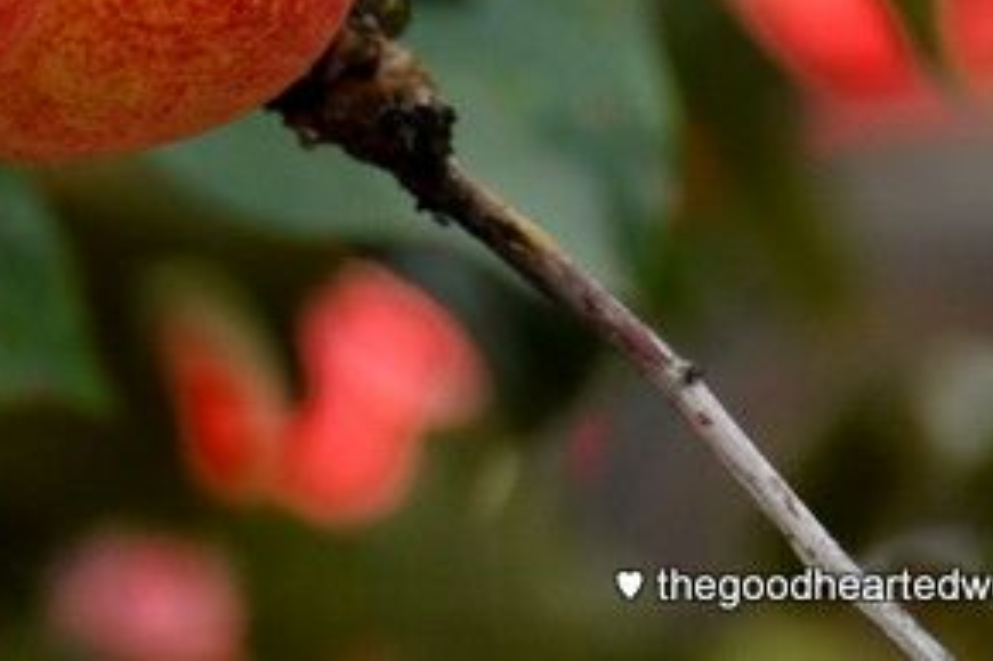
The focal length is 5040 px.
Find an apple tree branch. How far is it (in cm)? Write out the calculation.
Pixel: (440, 186)
Edge pixels: (330, 49), (946, 659)
Span in the image = √((946 - 330)² + (659 - 49)²) = 867 px
Real span ≈ 9.6 cm
Distance from the camera = focal length · real span / span in the image = 5040 · 9.6 / 867 = 55.8 cm
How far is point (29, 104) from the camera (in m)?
0.532
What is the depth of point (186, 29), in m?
0.518
